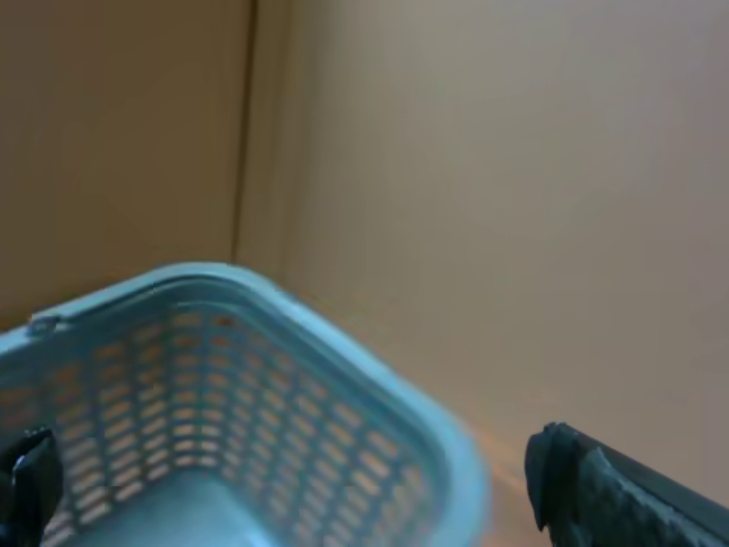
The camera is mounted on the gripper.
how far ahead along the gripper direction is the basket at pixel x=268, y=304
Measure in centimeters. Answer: About 28.8 cm
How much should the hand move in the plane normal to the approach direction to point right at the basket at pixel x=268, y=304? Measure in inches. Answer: 1.1 in to the left, 5.2 in down
